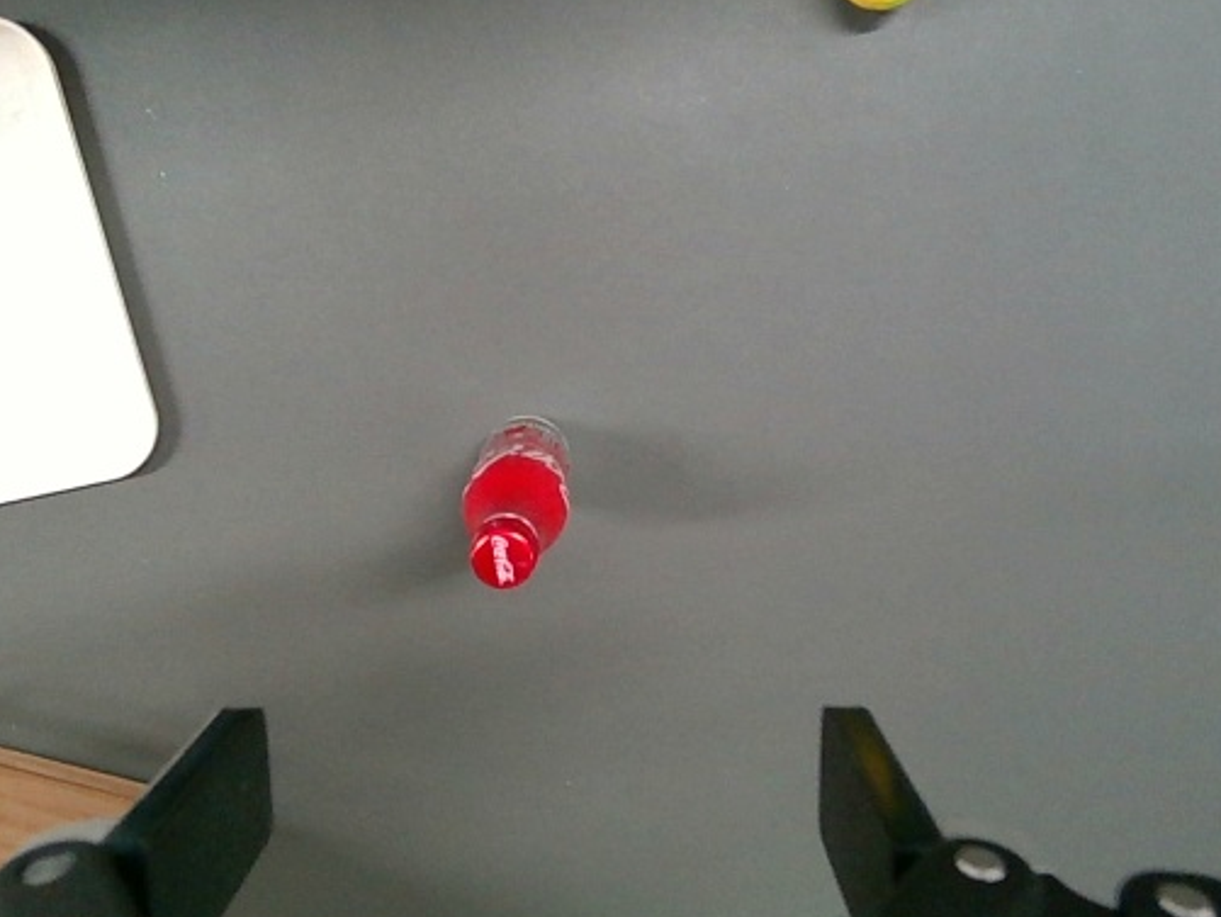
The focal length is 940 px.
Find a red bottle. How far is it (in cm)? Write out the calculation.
Pixel: (514, 499)
Endpoints: (463, 503), (567, 503)
Size in pixels = 567 - 463 = 104 px
True size ~ 4.9 cm
Depth = focal length * true size / size in pixels = 940 * 4.9 / 104 = 44.3 cm
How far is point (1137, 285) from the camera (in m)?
0.569
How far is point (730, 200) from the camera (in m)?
0.556
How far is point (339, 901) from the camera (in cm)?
62.3
